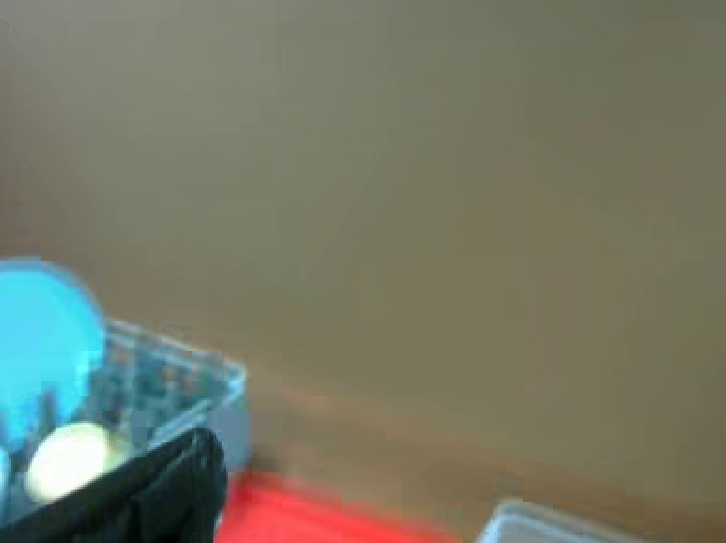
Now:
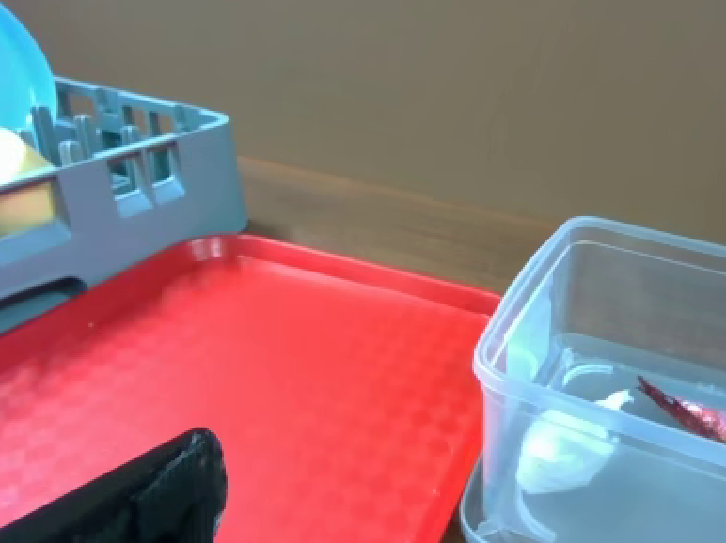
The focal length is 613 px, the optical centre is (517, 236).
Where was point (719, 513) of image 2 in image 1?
out of view
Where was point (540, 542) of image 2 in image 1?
out of view
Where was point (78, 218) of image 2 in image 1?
hidden
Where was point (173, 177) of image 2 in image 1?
hidden
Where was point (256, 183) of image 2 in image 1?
[254, 405]
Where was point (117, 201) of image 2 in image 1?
hidden
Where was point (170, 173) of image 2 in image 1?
hidden
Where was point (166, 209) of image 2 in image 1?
hidden
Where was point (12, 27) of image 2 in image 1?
[77, 302]
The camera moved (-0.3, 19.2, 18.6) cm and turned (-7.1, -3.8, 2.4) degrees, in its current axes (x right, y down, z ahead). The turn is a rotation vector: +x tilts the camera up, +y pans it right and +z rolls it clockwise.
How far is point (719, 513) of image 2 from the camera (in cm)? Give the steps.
Match in image 1: out of view, so can't triangulate
Depth ~ 23.8 cm
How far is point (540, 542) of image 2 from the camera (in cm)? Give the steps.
Match in image 1: out of view, so can't triangulate
Depth ~ 28.6 cm
